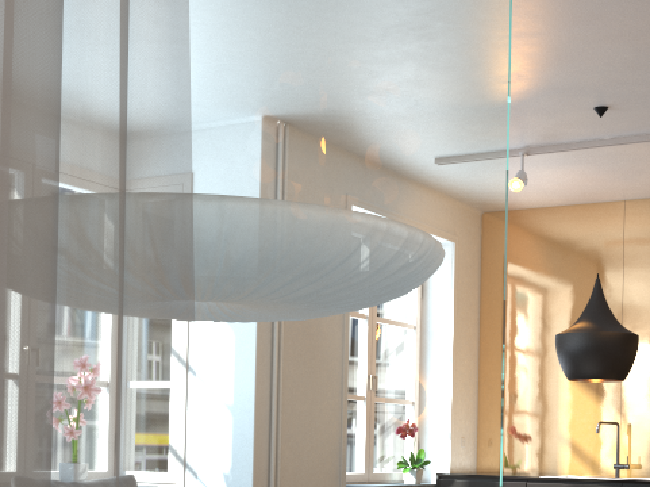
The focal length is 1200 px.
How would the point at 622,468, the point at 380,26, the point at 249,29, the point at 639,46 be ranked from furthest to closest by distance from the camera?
1. the point at 622,468
2. the point at 639,46
3. the point at 249,29
4. the point at 380,26

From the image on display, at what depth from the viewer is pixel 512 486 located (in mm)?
7658

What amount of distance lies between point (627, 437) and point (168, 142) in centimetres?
735

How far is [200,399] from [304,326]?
249 mm

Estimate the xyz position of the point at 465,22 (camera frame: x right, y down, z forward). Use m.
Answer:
(0.22, -0.34, 1.95)

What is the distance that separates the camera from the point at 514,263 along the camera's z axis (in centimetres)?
867

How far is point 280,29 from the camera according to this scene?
214 cm

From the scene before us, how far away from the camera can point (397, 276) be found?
194cm

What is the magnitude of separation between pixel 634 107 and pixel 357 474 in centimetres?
463

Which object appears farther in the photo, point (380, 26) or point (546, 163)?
point (546, 163)

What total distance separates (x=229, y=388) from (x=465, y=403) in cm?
45

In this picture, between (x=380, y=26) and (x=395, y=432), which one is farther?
(x=380, y=26)

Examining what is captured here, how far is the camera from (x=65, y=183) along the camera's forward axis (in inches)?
42.4

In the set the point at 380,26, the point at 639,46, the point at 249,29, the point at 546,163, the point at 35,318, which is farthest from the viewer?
the point at 546,163

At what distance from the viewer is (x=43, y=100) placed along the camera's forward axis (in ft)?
3.24

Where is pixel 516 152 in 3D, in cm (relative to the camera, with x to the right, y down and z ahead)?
(111, -52, 704)

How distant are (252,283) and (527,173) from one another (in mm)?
5739

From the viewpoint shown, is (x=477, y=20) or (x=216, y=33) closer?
(x=477, y=20)

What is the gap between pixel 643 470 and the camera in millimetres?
7933

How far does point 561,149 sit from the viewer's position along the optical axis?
22.6 ft

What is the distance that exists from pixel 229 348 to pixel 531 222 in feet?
22.2

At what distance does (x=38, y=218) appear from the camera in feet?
3.17

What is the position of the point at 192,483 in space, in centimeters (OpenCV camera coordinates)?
(-12, 21, 106)
